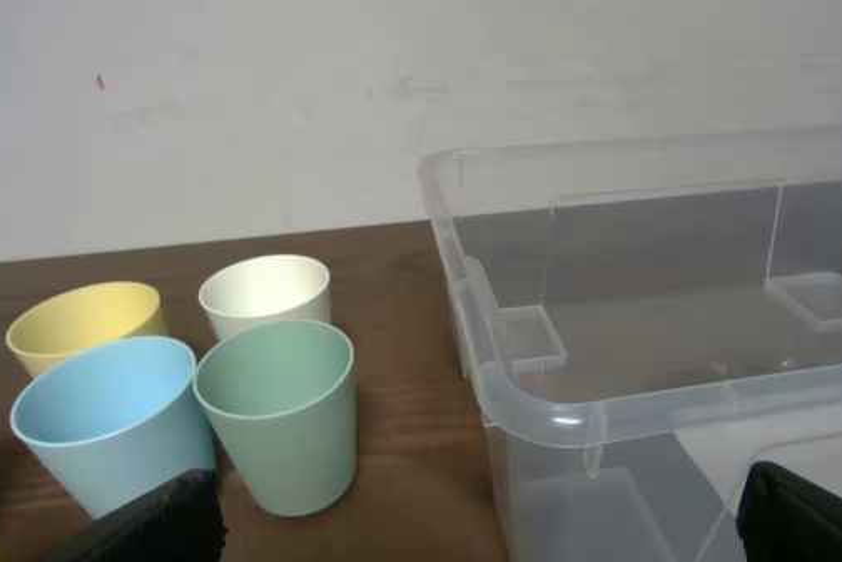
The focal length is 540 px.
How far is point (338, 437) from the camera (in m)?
0.27
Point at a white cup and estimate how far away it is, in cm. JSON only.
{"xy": [271, 290], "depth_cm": 36.5}
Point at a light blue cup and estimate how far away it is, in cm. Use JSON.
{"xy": [134, 435], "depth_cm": 23.6}
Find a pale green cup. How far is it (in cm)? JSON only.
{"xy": [274, 375], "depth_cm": 30.8}
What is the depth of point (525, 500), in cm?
20.9
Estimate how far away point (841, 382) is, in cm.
17.7
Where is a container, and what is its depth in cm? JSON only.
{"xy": [717, 323], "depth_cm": 42.5}
